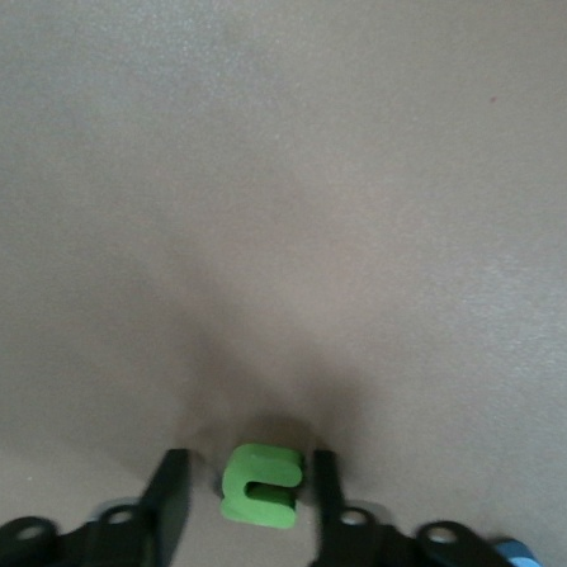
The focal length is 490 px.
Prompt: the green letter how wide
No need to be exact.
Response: 25 mm

